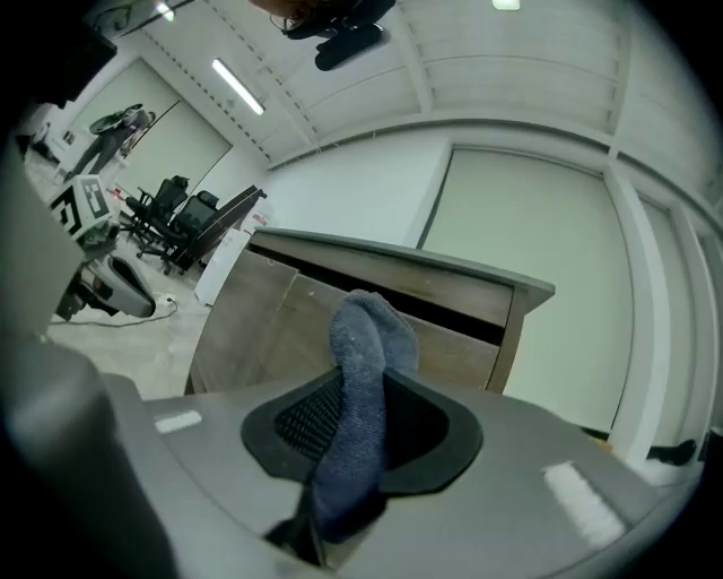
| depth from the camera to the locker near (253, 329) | 33.7 centimeters. |
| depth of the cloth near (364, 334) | 10.6 centimeters. |
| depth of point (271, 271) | 39.2 centimeters. |
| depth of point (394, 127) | 151.7 centimeters. |
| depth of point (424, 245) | 106.5 centimeters. |
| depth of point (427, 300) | 20.5 centimeters. |
